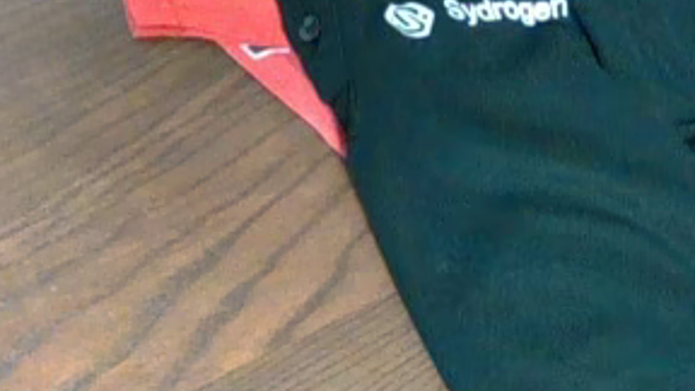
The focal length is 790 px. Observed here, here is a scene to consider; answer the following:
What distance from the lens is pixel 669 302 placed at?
0.34 m

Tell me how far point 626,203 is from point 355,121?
0.12 metres

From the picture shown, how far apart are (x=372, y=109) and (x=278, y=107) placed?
0.139 ft

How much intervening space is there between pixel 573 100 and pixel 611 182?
40mm

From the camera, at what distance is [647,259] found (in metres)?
0.35

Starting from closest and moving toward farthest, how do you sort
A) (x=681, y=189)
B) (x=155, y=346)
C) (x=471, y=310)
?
(x=155, y=346)
(x=471, y=310)
(x=681, y=189)

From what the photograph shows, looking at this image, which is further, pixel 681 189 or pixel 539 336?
pixel 681 189

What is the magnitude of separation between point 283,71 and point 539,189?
0.401 ft

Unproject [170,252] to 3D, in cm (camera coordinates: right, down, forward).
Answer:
(-7.4, 2.3, 31.8)

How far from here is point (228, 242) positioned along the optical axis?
32.5 centimetres

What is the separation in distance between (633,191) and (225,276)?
18.0 cm

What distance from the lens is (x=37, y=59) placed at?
1.083 ft

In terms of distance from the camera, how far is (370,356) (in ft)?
1.07

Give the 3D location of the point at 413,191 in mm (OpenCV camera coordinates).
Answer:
(27, -2, 336)

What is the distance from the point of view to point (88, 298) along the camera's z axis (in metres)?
0.30

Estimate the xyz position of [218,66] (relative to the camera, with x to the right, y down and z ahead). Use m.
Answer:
(-0.058, -0.058, 0.349)

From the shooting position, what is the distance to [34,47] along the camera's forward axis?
0.33 meters

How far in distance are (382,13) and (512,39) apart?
0.06 m

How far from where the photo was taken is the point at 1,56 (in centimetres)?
32.6

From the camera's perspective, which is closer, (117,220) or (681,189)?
(117,220)

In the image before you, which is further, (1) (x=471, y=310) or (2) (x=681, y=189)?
(2) (x=681, y=189)

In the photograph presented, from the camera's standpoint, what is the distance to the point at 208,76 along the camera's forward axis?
13.62 inches

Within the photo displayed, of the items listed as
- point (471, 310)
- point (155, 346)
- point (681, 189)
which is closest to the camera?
point (155, 346)
